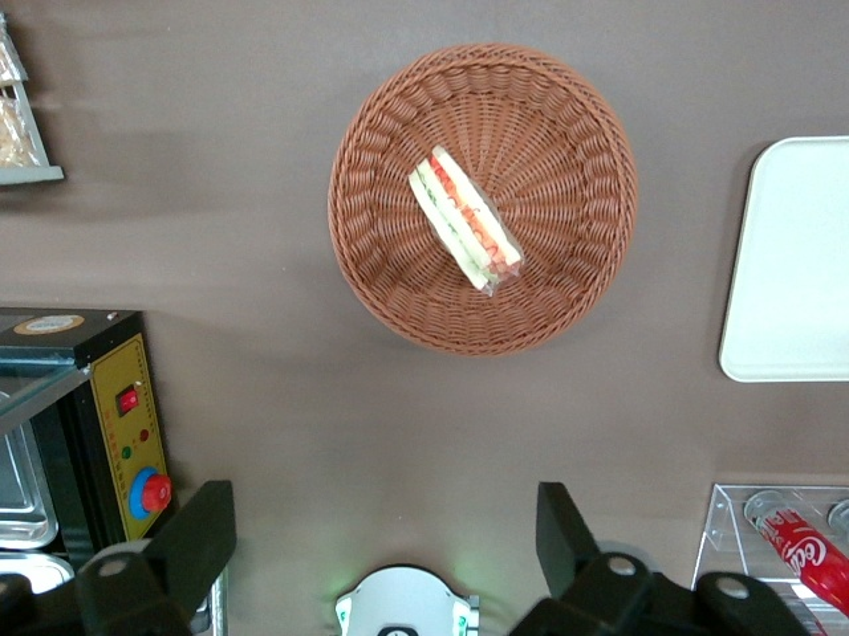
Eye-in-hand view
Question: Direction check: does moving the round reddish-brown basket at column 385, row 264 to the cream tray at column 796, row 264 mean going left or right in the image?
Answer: right

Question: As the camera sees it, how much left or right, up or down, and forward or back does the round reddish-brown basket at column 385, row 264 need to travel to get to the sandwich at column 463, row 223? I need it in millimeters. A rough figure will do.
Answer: 77mm to the right, then 25mm up, then 94mm back

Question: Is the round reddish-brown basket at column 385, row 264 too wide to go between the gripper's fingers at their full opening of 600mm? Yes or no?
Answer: no

